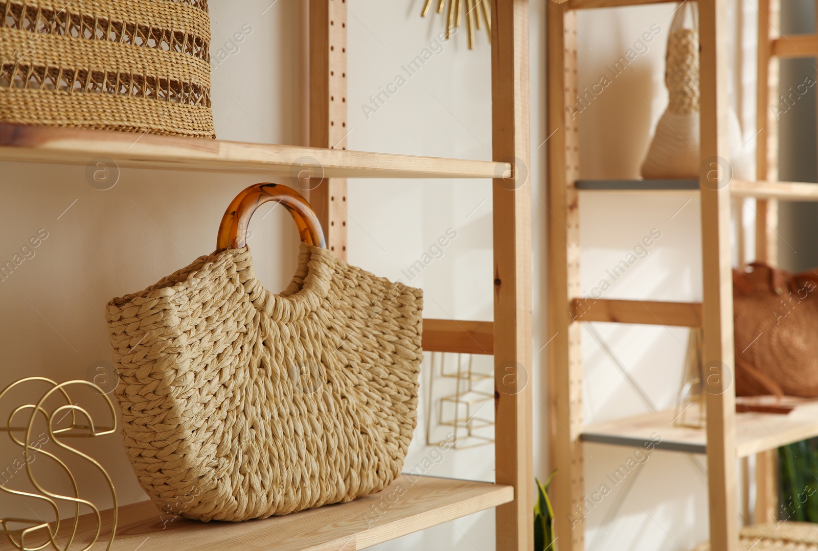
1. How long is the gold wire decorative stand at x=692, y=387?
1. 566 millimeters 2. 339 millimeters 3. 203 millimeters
3. 203 millimeters
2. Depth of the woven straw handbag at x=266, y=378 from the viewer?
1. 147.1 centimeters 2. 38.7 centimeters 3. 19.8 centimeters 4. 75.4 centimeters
1. 147.1 centimeters
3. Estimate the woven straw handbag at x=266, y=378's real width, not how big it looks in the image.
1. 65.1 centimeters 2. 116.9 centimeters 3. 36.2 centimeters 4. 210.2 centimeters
3. 36.2 centimeters
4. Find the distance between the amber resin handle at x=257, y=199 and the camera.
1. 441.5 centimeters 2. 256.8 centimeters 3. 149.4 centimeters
3. 149.4 centimeters
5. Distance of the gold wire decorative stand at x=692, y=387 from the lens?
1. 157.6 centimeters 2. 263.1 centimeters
2. 263.1 centimeters
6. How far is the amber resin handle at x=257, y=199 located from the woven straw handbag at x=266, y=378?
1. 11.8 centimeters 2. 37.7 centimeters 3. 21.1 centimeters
3. 21.1 centimeters
